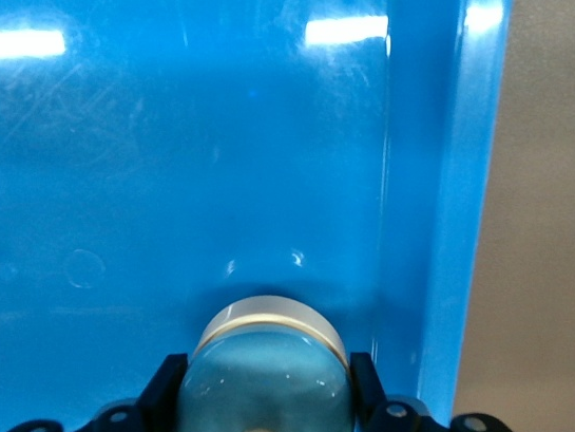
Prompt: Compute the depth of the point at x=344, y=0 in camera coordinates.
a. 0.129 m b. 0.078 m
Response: a

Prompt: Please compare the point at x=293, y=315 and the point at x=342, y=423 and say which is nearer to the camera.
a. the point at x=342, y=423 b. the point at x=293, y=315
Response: a

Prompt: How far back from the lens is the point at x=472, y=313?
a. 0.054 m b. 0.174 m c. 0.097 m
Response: b

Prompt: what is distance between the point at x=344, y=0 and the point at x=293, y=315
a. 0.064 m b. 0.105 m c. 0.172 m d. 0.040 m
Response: b

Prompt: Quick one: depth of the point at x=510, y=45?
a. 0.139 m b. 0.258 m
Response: a

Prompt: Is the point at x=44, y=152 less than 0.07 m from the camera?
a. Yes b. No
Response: b

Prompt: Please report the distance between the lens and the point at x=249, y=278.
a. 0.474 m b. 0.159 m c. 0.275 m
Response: b

